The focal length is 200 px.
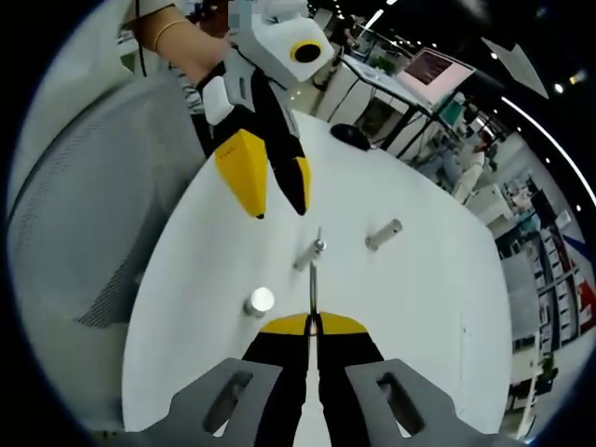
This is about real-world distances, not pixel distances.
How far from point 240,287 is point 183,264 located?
0.236 ft

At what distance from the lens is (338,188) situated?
34.9 cm

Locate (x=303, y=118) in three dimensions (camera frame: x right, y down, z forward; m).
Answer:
(-0.013, -0.270, 0.444)

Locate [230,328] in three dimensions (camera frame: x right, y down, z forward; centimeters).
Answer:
(-8.2, 10.7, 17.6)

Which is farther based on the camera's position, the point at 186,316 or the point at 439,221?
the point at 439,221

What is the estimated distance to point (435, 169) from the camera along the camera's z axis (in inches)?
66.42

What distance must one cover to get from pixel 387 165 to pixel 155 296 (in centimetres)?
55.1

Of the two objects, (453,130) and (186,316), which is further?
(453,130)

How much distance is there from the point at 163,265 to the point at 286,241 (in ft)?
0.521

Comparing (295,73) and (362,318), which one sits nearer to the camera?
(295,73)

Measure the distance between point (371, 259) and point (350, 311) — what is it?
0.093m

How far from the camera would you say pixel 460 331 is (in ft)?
0.952

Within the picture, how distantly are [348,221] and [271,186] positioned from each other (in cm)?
13.5

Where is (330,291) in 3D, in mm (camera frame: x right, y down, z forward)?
(28, 84, 241)

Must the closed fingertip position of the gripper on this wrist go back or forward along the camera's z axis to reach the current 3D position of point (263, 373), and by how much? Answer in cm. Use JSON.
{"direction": "back", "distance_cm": 7.7}

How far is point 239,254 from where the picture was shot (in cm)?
22.3

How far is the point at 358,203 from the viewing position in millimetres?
349

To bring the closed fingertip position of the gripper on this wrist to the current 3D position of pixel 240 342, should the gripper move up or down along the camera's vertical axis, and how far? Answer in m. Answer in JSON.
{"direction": "down", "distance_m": 0.059}

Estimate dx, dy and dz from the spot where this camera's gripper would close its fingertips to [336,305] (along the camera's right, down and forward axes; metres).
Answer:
(0.032, 0.039, 0.109)

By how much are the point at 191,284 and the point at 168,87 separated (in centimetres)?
24.6

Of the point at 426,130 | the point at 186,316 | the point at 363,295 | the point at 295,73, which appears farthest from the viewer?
the point at 426,130

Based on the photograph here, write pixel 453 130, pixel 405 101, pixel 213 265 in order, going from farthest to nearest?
pixel 453 130, pixel 405 101, pixel 213 265

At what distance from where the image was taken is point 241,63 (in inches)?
4.07

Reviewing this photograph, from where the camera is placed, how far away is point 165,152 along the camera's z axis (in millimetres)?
207

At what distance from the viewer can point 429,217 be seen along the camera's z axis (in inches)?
17.31

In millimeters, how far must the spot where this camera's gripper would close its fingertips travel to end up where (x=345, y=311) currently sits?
127

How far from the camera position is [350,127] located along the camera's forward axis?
0.440 m
